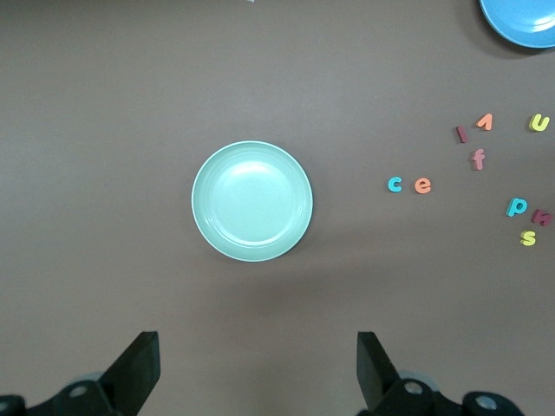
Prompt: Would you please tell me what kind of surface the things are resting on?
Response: They are resting on a plain, smooth grey surface.

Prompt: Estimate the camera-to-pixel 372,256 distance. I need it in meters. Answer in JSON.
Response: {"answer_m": 0.574}

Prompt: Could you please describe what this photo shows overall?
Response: A pale green plate sits near the middle of a plain surface, with a scattering of small colourful letters to its right. Part of a blue plate shows in the top right corner. Two dark gripper arms reach in from the bottom edge.

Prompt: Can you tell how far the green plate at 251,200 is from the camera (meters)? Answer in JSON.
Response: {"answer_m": 0.562}

